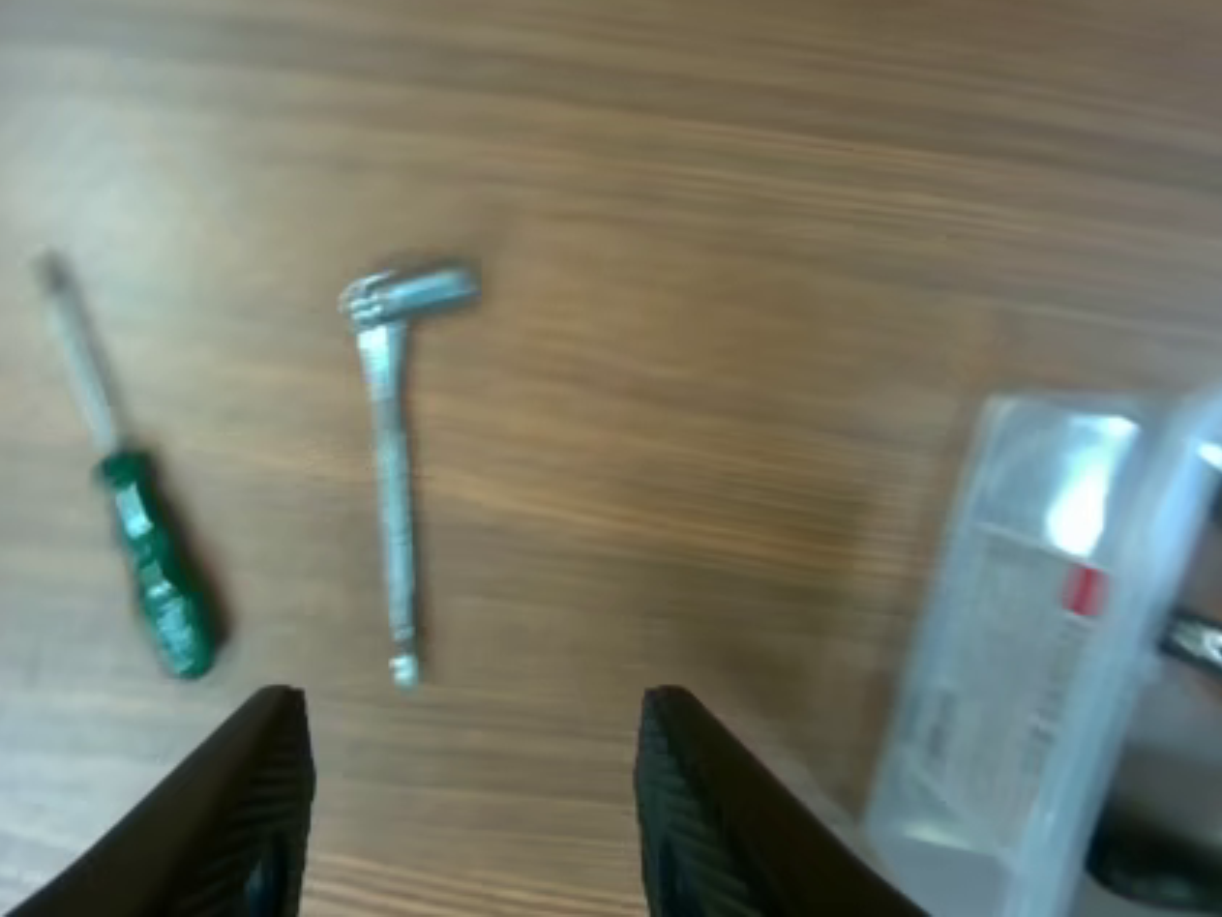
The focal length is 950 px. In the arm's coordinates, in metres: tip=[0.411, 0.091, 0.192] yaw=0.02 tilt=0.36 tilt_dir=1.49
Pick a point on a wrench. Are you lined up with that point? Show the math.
Wrench: at (396, 480)
Spot straight below the gripper: (457, 442)
Error right in the image ≈ -0.020 m
Error up in the image ≈ -0.013 m
Image right, in the arm's axes = (cos(yaw), sin(yaw)) = (cos(0.02), sin(0.02)) = (1.000, 0.020)
Image up, in the arm's axes = (-sin(yaw), cos(yaw)) = (-0.020, 1.000)
Move = error right × image right + error up × image up = -0.020 × (1.000, 0.020) + (-0.013) × (-0.020, 1.000) = (-0.020, -0.013) m
Target = tip + move = (0.411, 0.091) + (-0.020, -0.013) = (0.391, 0.078) m
Distance to move = √((-0.020)² + (-0.013)²) = 0.024 m
Lined up (within 0.02 m)? 0.024 ≥ 0.02, so no
